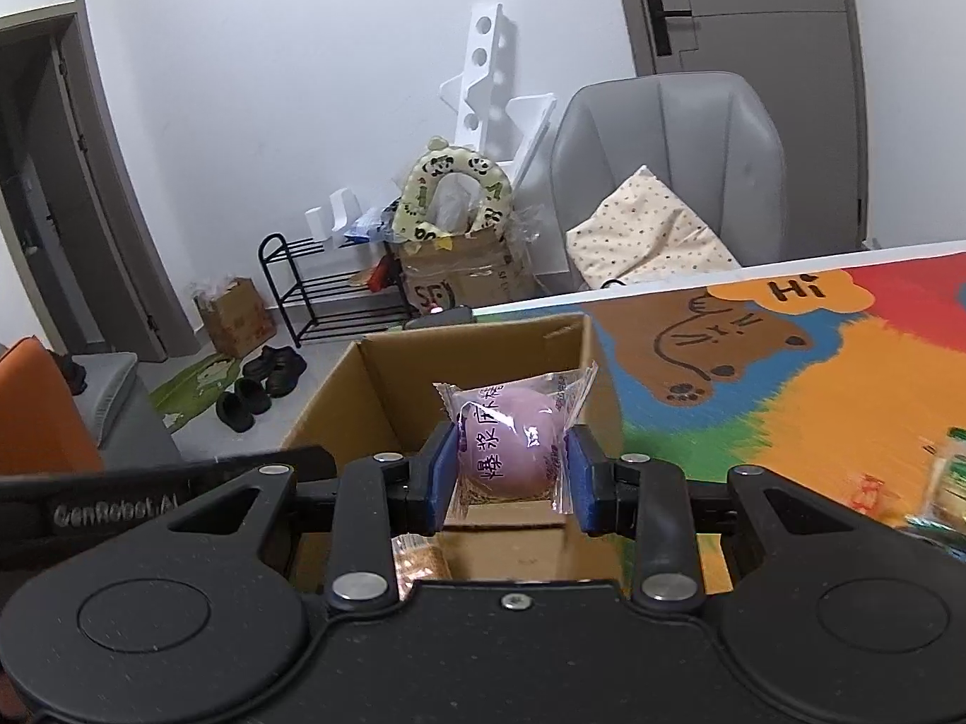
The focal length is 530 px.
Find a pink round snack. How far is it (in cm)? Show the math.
Pixel: (510, 455)
Opposite edges: (509, 498), (512, 387)
Size in pixels = √((512 − 509)² + (498 − 387)²) = 111 px
Actual size ≈ 3.1 cm
Depth = focal length × actual size / size in pixels = 530 × 3.1 / 111 = 14.8 cm
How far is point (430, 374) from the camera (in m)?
0.341
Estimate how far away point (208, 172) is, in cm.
218.8
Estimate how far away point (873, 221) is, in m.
1.718
